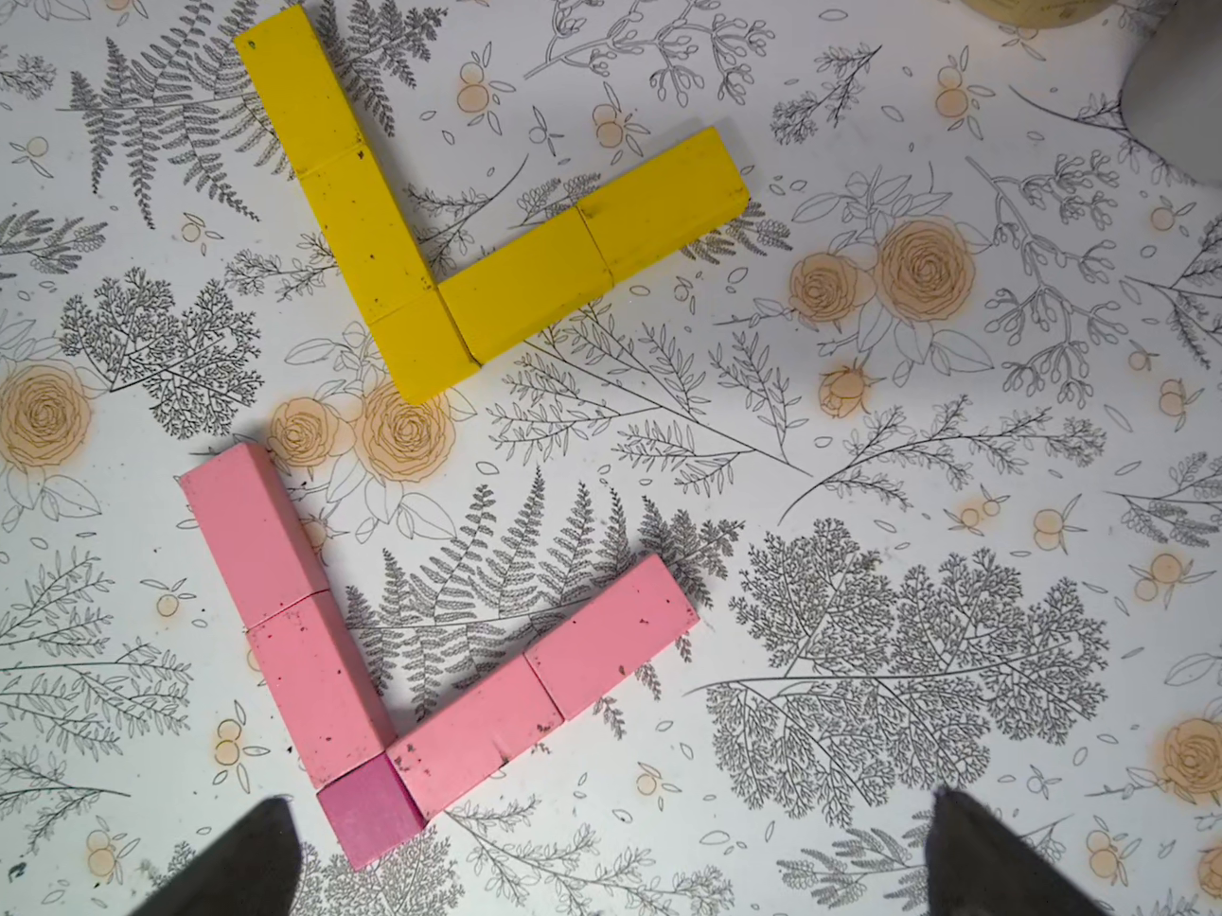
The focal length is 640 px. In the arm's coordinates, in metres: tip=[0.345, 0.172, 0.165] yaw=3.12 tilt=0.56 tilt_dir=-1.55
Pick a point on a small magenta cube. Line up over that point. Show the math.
Small magenta cube: pixel (371, 816)
Spot straight below the gripper: (619, 654)
Gap right in the image ≈ -0.091 m
Gap up in the image ≈ -0.055 m
Image right, in the arm's axes = (cos(yaw), sin(yaw)) = (cos(3.12), sin(3.12)) = (-1.000, 0.022)
Image up, in the arm's axes = (-sin(yaw), cos(yaw)) = (-0.022, -1.000)
Move = gap right × image right + gap up × image up = -0.091 × (-1.000, 0.022) + (-0.055) × (-0.022, -1.000) = (0.092, 0.053) m
Target = tip + move = (0.345, 0.172) + (0.092, 0.053) = (0.437, 0.225) m
Distance to move = √(0.092² + 0.053²) = 0.106 m
Lined up to begin with (within 0.02 m)? 0.106 ≥ 0.02, so no
